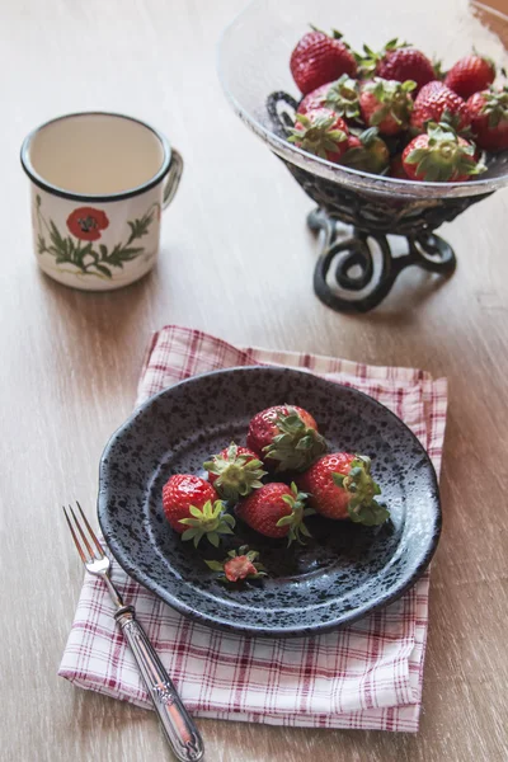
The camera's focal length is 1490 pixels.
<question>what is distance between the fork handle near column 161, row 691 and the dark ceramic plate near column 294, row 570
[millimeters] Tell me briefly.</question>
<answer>Just about 102 millimeters.</answer>
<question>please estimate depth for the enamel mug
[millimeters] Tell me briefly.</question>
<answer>The depth is 926 millimeters.</answer>
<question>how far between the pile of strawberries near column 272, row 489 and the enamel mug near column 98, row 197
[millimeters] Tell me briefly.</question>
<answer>Around 240 millimeters.</answer>
